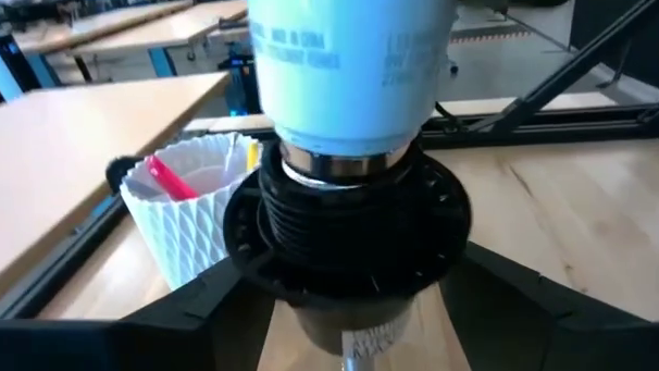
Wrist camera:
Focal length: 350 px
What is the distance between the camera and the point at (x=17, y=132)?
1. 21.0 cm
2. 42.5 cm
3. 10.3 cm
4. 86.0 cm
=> 4
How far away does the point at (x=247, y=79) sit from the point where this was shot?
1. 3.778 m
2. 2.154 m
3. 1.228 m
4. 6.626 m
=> 2
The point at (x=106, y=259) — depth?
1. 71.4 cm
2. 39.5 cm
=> 2
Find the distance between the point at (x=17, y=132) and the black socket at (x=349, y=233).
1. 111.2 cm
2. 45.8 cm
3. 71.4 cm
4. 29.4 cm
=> 1
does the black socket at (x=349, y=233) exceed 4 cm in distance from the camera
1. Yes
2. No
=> 1
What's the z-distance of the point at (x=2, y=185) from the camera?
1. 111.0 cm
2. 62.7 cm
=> 2
